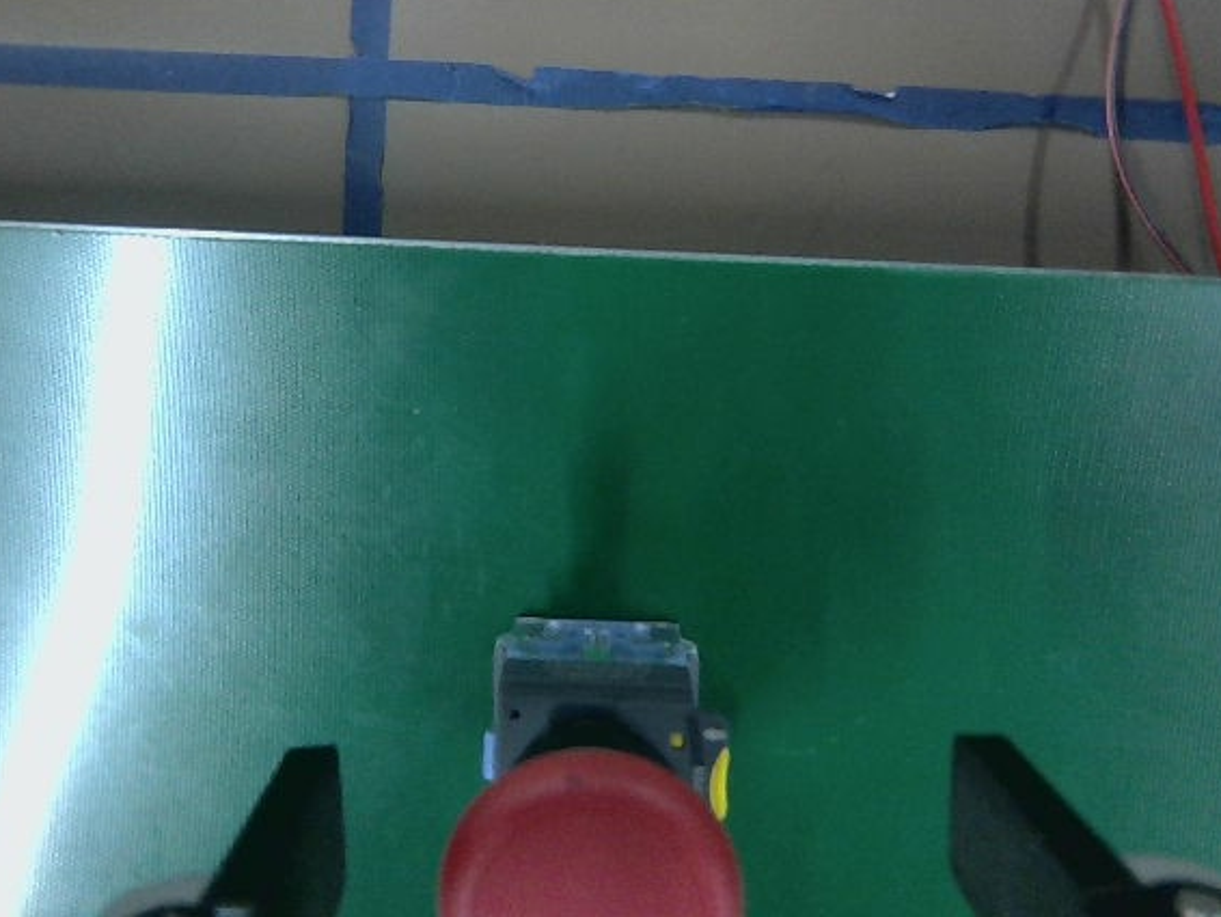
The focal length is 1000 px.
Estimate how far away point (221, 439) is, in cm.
19.4
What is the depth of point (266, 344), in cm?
19.2
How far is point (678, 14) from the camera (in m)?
0.25
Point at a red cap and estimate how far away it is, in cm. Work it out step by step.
Position in the image: (587, 831)
Edges: (456, 832), (723, 832)
Size in pixels = 723 − 456 = 267 px
Physical size ≈ 3.8 cm
Distance from the camera = focal length × physical size / size in pixels = 1000 × 3.8 / 267 = 14.2 cm
